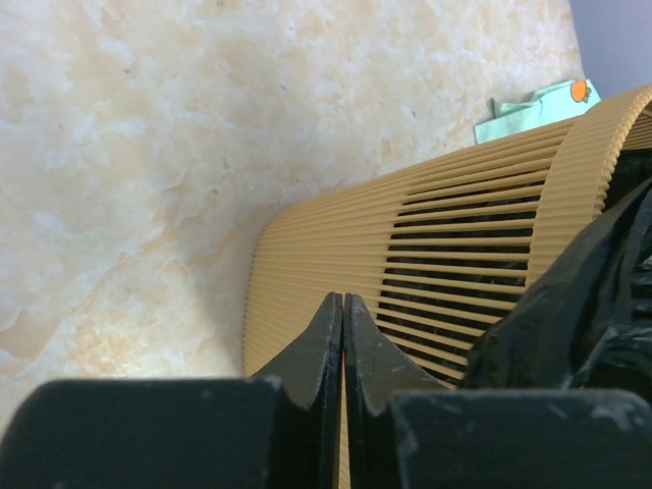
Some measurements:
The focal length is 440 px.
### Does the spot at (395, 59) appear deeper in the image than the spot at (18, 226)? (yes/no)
Yes.

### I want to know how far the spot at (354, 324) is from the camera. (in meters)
0.111 meters.

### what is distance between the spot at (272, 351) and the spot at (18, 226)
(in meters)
0.191 meters.

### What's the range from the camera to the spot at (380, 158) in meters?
0.458 meters.

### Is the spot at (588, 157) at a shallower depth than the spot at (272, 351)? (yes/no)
Yes.

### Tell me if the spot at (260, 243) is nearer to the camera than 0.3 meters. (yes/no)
No.

